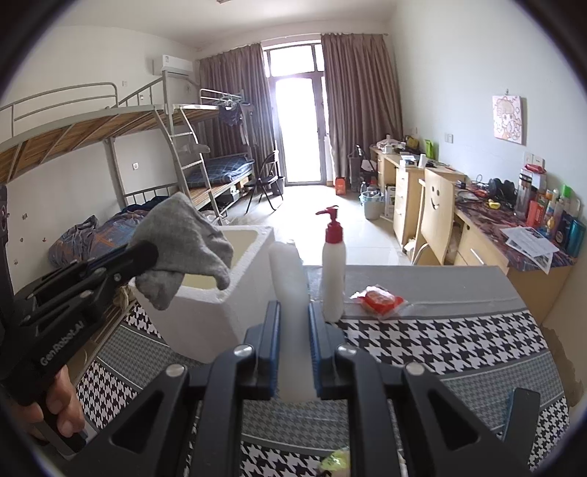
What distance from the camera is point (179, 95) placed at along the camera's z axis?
259.9 cm

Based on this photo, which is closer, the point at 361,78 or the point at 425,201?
the point at 425,201

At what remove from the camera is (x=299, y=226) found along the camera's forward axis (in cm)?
240.8

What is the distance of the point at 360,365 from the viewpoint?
0.068 metres

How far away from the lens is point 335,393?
0.216 ft

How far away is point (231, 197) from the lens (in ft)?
9.827

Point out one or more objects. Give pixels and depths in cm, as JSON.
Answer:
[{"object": "white foam box", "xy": [220, 316], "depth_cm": 21.5}, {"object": "white foam strip", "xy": [290, 279], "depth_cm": 12.5}]

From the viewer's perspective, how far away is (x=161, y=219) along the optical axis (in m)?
0.145

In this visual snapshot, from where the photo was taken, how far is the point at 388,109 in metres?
2.724

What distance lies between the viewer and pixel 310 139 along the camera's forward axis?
336.9cm

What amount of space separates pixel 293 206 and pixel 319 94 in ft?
6.366

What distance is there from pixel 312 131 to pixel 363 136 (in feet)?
2.713

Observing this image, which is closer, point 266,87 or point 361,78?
point 361,78

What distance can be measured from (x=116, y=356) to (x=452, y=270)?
74.6 centimetres

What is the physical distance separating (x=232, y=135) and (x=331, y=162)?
67.81 inches

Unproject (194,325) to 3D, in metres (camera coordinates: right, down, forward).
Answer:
(-0.118, 0.091, 0.240)

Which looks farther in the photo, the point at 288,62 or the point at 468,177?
the point at 288,62

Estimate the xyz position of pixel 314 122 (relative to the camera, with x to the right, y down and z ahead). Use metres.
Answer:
(0.337, -2.065, 3.215)
